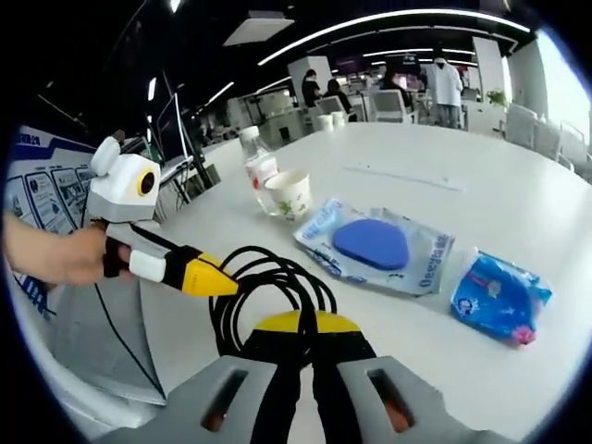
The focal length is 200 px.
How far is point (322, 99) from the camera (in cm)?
247.4
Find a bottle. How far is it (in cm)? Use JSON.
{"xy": [260, 159], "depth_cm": 32.0}
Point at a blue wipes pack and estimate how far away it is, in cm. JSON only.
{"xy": [376, 247], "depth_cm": 23.9}
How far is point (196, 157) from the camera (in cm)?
68.1
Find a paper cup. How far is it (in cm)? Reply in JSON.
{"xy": [289, 187], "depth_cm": 28.7}
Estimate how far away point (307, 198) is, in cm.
31.7
